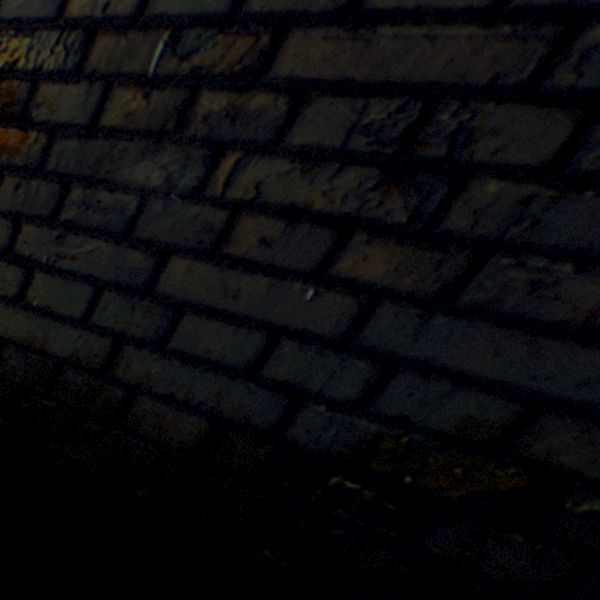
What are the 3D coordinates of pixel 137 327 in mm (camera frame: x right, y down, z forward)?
(-269, 47, 819)

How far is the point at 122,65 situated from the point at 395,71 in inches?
17.6

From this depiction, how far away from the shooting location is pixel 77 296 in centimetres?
88

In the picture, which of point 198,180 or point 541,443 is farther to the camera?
point 198,180

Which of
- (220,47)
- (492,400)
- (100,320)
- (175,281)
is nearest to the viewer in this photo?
(492,400)

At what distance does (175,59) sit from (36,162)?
344 mm

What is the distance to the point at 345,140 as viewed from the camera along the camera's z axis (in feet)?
2.04

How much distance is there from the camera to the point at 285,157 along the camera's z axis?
0.67 m

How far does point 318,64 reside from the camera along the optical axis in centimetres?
63

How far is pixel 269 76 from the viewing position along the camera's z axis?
2.18 feet

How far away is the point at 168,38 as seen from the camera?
0.73 meters

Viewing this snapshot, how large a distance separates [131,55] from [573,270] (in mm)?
706

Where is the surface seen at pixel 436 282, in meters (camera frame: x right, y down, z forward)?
(0.17, -0.02, 0.59)

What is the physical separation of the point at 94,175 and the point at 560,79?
2.30 ft

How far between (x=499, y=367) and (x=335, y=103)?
0.39 meters

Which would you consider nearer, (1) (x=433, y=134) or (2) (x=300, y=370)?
(1) (x=433, y=134)

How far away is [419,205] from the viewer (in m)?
0.59

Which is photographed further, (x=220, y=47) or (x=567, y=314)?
(x=220, y=47)

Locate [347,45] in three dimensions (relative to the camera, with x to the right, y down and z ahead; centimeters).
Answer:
(6, -32, 61)

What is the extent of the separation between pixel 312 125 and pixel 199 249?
25 cm

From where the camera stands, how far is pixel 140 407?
0.83 m

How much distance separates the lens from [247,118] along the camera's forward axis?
686 mm

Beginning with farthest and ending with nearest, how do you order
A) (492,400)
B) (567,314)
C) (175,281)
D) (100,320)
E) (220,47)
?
(100,320) → (175,281) → (220,47) → (492,400) → (567,314)
